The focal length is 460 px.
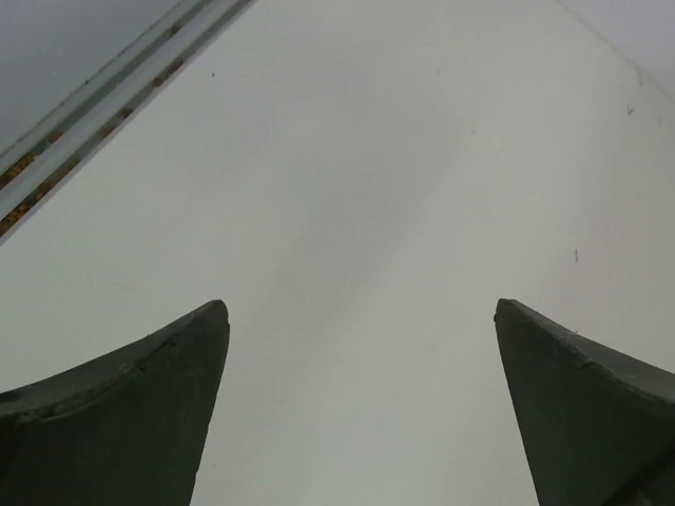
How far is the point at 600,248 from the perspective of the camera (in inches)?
17.95

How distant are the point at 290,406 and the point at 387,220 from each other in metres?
0.173

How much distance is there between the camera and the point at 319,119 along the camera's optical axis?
40.6cm

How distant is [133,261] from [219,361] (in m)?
0.222

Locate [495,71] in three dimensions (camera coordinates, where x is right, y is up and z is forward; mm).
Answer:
(171, 197, 481)

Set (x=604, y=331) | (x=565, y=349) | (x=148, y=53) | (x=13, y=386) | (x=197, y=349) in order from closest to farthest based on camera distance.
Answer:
(x=565, y=349), (x=197, y=349), (x=13, y=386), (x=148, y=53), (x=604, y=331)

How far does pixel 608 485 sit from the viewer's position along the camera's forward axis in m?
0.078

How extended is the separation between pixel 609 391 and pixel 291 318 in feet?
0.951

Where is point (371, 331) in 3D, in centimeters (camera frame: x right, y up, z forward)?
(2.8, -6.4, 36.7)

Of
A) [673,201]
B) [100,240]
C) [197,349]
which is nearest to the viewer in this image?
[197,349]

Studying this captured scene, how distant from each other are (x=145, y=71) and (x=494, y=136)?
32.7cm

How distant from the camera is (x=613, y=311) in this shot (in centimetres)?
43.9

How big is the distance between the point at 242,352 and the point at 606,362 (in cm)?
28.4

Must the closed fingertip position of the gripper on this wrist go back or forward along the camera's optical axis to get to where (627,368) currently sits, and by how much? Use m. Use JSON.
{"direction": "back", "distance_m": 0.065}

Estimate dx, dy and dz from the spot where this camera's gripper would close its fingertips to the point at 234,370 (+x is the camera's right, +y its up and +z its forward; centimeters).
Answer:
(-8.2, -6.6, 18.4)

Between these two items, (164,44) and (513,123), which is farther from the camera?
(513,123)

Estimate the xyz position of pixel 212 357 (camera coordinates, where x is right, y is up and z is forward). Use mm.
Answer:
(-36, -31, 135)

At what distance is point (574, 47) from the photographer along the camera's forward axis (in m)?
0.526

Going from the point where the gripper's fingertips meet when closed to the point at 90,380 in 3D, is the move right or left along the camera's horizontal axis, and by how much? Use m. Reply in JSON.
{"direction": "left", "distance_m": 0.053}

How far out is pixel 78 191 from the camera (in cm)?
33.8

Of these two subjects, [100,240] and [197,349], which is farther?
[100,240]

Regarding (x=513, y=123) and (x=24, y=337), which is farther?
(x=513, y=123)

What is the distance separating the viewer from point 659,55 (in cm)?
52.9

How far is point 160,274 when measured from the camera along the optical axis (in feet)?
1.107

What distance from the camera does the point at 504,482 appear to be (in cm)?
36.3

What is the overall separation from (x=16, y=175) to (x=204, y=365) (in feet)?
0.984

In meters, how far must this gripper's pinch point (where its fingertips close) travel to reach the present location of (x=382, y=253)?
0.242
